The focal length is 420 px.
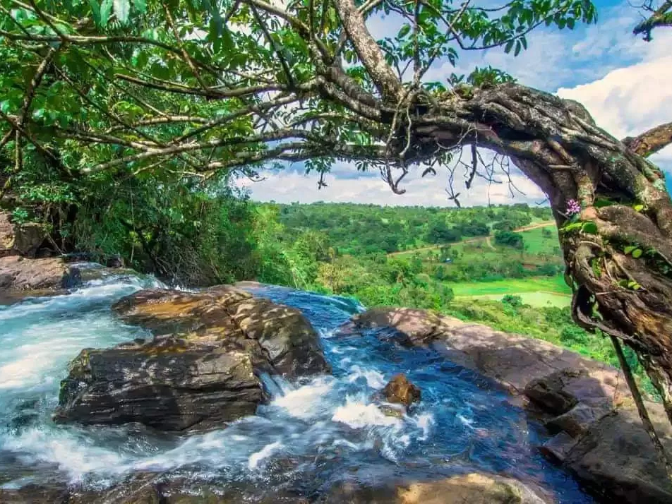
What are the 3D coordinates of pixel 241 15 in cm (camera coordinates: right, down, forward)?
(-100, -249, 440)

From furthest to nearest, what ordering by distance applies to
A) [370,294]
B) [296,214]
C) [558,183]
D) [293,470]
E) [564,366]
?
1. [296,214]
2. [370,294]
3. [564,366]
4. [293,470]
5. [558,183]

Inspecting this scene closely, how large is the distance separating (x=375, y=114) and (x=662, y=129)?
1704 millimetres

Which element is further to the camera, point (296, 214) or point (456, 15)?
point (296, 214)

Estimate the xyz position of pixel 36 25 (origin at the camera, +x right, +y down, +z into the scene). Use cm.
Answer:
(-129, -97, 178)

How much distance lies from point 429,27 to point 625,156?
2.37 m

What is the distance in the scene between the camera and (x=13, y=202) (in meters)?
9.49

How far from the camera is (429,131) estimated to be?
2654mm

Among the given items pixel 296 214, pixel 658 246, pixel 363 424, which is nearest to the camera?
pixel 658 246

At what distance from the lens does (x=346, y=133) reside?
3.95 meters

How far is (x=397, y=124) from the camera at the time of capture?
2.59 metres

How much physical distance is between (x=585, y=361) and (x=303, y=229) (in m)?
25.6

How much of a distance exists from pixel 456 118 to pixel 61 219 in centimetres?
1053

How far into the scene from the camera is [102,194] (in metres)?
10.2

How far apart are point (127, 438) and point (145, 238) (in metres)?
9.46

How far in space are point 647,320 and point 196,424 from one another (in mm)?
4048

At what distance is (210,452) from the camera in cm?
394

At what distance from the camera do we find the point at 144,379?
4290 millimetres

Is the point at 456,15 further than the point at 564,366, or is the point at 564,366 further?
the point at 564,366

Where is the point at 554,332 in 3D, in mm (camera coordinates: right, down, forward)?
(10939, 4015, 21188)

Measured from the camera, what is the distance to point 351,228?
5882 centimetres

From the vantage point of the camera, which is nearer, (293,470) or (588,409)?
(293,470)

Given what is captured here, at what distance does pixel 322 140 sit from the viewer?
9.79ft
